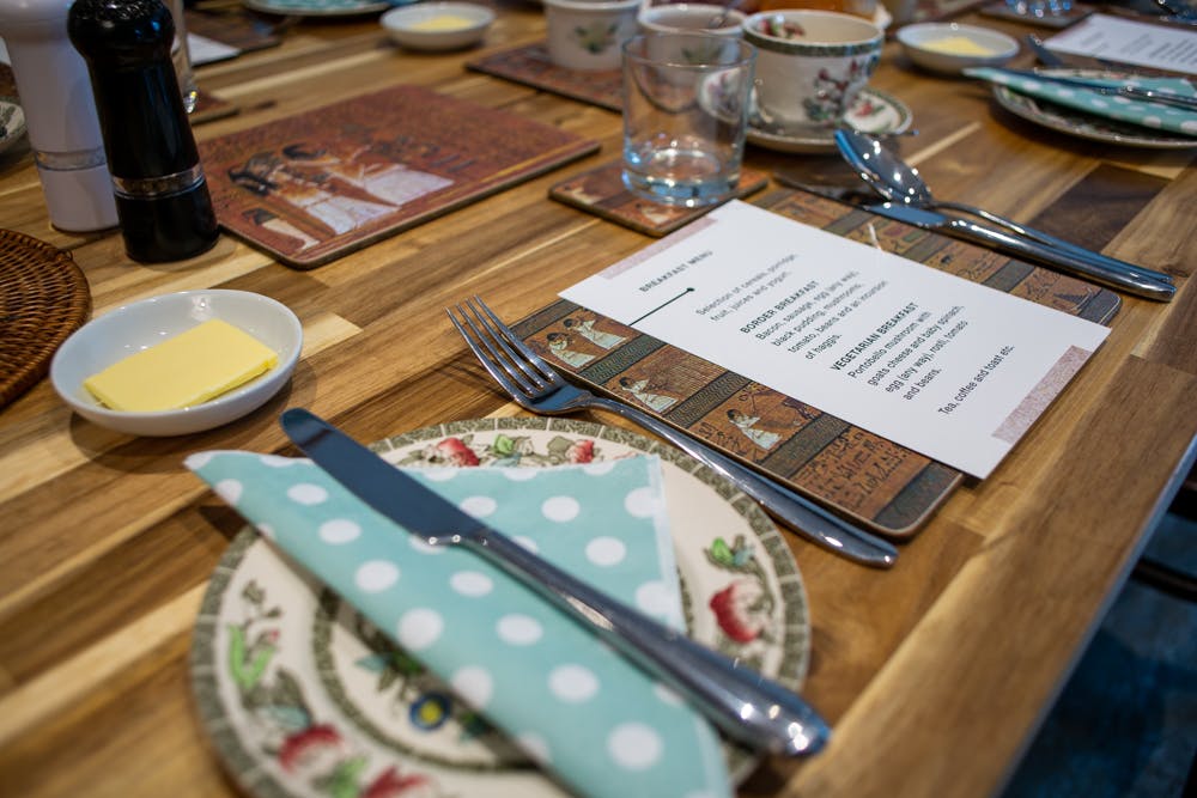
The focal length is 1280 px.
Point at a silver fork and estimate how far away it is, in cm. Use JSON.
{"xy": [571, 397], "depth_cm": 48.0}
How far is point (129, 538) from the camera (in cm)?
42.3
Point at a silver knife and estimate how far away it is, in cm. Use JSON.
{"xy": [587, 604], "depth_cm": 37.2}
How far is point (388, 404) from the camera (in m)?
0.485
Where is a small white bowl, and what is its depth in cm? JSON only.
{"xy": [160, 328], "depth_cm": 50.6}
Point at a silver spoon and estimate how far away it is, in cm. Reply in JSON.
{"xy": [919, 196], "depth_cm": 64.1}
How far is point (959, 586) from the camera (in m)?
0.411
